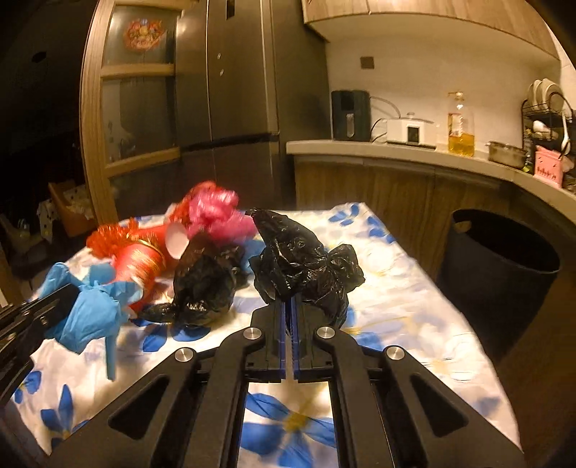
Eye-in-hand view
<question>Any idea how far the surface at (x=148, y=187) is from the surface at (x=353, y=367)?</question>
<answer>They're about 1456 millimetres apart.</answer>
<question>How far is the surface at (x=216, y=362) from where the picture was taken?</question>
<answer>64 millimetres, roughly.</answer>
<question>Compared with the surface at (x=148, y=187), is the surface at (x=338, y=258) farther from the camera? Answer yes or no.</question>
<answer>no</answer>
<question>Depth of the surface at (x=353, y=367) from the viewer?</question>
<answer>It's about 61 millimetres away.</answer>
